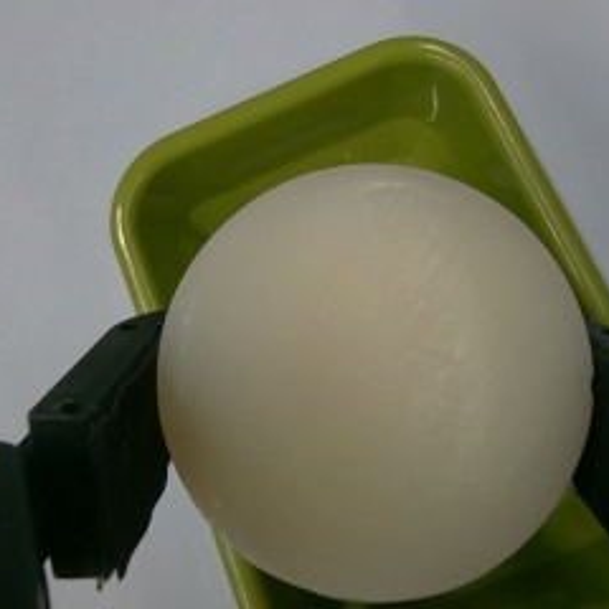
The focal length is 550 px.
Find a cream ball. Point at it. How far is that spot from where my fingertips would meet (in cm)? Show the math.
Where the fingertips would meet: pixel (349, 336), depth ≈ 11.2 cm
Cream ball: pixel (376, 353), depth ≈ 7.2 cm
Ahead = object depth − fingertip depth = 7.2 − 11.2 = -4.0 cm
Right of the fingertips ≈ 0.0 cm
Down from the fingertips ≈ 0.0 cm
Total distance = √(ahead² + right² + down²) = √((-4.0)² + 0.0² + 0.0²) = 4.0 cm
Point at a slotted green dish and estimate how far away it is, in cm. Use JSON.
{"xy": [402, 105], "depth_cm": 13.3}
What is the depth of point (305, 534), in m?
0.074
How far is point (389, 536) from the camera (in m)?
0.074
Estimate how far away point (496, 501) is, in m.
0.074
